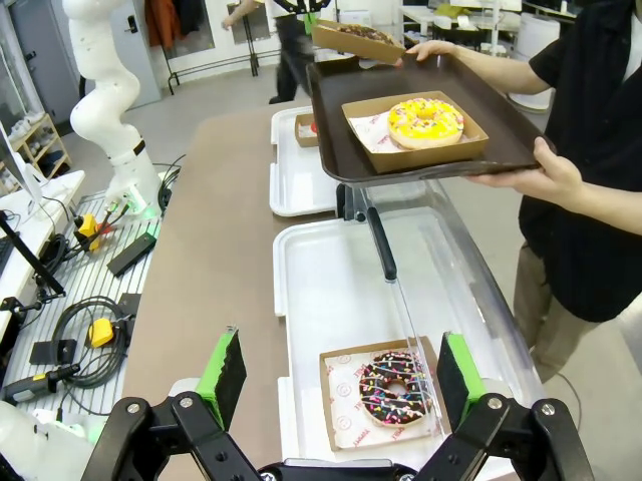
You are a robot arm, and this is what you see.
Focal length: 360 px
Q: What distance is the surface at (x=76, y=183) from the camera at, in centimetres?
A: 109.3 centimetres
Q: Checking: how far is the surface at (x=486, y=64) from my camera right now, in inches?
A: 23.6 inches
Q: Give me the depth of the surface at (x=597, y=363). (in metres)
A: 1.210 metres
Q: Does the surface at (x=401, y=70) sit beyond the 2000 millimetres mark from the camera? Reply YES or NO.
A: NO
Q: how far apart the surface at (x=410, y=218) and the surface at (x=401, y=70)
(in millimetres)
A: 280 millimetres
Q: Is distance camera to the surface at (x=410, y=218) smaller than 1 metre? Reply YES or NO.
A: YES
